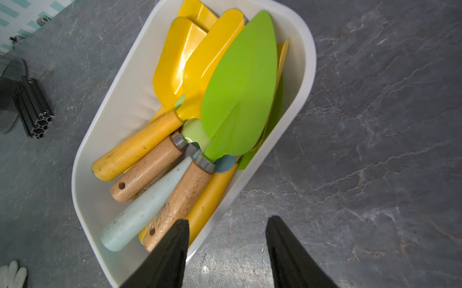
1. Because of the storage box at (130, 104), which side of the frame is the safe lane, right or left?
A) left
B) right
B
2. If the storage box at (130, 104) were pushed directly toward the centre of the photo, which way would it move in the image, left or right?
A) right
B) left
A
